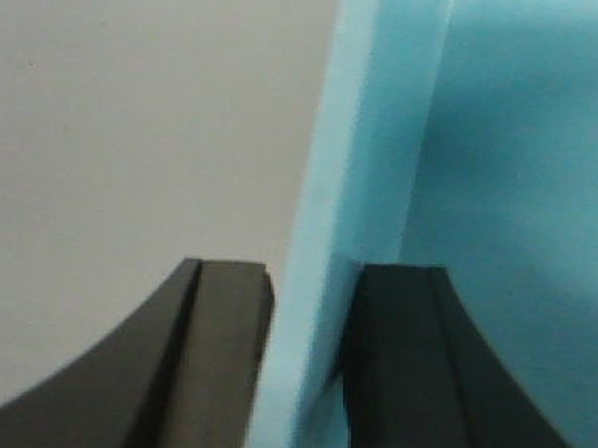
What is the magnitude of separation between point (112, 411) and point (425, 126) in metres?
0.12

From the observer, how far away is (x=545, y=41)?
0.550ft

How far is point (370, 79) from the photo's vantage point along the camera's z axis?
94mm

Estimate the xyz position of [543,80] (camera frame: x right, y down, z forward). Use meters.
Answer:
(0.053, -0.031, 0.167)

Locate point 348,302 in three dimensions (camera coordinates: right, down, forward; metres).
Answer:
(0.007, 0.010, 0.103)

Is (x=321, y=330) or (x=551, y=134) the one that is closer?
(x=321, y=330)

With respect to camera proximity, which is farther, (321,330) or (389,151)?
(389,151)

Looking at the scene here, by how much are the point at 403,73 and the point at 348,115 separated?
1.60 inches

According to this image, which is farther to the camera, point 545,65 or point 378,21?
point 545,65

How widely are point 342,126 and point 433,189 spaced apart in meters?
0.09

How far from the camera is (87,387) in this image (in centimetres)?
8.0

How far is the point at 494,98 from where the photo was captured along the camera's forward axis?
0.561ft

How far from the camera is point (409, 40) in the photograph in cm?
12.5

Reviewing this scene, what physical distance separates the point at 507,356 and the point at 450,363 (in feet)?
0.28

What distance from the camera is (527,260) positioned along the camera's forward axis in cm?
16.6

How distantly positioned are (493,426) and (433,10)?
96 millimetres

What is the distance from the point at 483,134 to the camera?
171 mm

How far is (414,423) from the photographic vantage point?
79 millimetres

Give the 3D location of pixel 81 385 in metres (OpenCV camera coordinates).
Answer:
(-0.022, 0.016, 0.081)

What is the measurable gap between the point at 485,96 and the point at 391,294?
0.08 meters

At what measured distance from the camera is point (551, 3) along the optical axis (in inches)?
6.62
